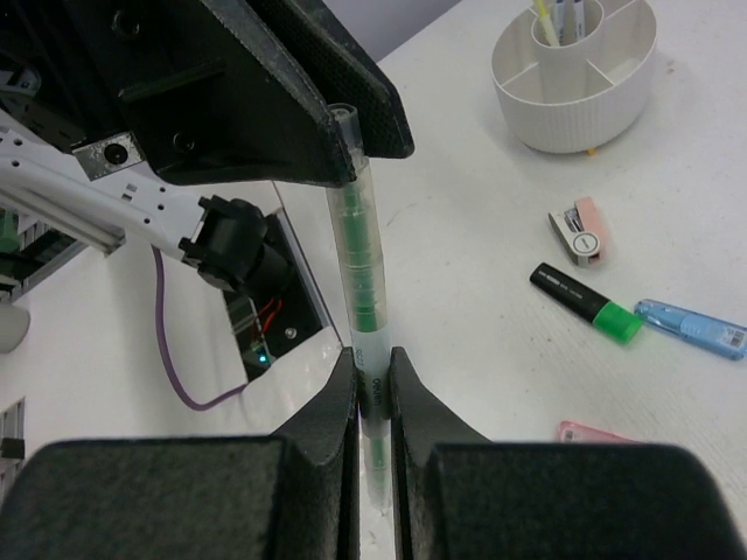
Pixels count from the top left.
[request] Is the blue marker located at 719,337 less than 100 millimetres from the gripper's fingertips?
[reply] No.
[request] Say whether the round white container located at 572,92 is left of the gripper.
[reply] No.
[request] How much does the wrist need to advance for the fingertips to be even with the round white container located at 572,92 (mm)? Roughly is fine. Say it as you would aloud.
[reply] Three hundred fifty millimetres.
